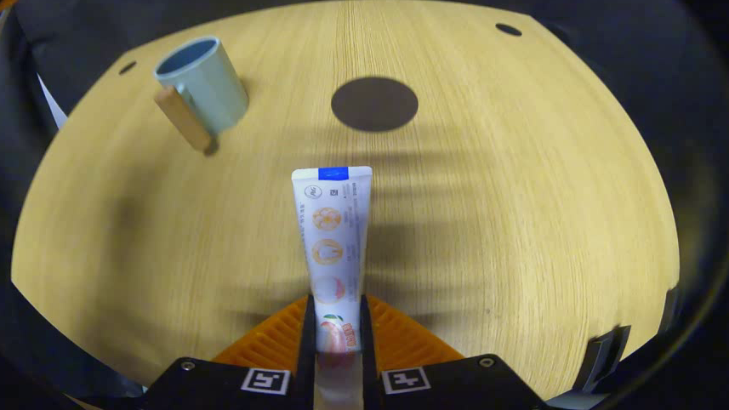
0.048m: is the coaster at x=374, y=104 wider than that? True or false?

true

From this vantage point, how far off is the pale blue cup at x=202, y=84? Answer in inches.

8.4in

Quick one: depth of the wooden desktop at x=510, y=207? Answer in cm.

18.6cm

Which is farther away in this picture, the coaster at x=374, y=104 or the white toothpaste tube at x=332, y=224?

the coaster

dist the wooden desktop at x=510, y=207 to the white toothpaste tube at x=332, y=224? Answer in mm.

163mm

